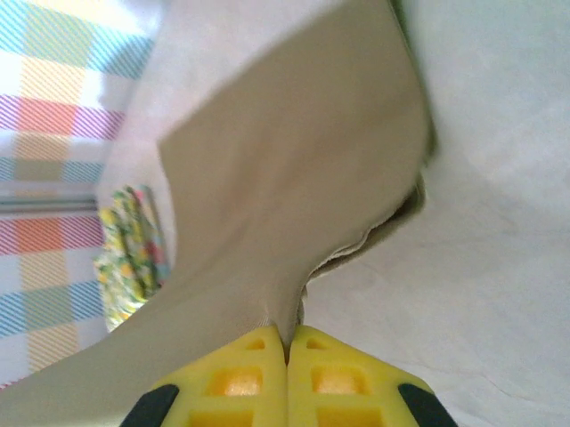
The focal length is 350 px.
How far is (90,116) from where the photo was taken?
0.651 m

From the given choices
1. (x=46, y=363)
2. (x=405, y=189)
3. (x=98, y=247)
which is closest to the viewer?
(x=405, y=189)

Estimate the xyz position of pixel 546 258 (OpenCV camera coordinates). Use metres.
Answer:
(0.139, 0.023, 0.181)

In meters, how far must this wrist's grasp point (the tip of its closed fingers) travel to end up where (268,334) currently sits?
0.011

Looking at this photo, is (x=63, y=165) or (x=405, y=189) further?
(x=63, y=165)

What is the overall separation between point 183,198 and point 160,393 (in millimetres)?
423

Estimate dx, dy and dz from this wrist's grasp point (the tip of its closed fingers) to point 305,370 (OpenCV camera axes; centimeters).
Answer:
(0.3, -0.4, -2.4)

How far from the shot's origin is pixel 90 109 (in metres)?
0.638

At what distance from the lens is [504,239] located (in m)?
0.195

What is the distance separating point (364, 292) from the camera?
268mm

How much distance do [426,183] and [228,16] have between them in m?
0.301

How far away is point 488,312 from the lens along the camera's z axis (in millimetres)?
203

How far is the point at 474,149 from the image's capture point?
0.672 feet

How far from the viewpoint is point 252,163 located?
0.352 metres

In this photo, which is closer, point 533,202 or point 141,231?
point 533,202

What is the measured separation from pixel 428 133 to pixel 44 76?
593mm

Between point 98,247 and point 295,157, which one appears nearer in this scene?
point 295,157

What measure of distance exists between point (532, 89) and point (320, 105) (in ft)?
0.477

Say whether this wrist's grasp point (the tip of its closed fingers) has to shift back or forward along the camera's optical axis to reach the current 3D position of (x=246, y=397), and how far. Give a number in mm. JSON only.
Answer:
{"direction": "back", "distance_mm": 32}

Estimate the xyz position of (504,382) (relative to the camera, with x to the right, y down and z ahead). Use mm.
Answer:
(128, 96, 198)

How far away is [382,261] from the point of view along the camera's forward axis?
0.838 ft

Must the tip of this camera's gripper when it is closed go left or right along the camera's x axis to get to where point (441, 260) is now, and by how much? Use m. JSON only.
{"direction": "right", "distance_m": 0.101}

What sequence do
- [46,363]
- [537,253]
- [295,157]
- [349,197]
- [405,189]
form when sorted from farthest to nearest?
1. [46,363]
2. [295,157]
3. [349,197]
4. [405,189]
5. [537,253]

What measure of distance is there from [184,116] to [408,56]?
0.332 meters

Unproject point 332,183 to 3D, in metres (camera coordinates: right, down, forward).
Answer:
(0.040, -0.024, 0.270)

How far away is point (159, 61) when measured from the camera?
53.4 centimetres

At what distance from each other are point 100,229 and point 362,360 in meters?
0.959
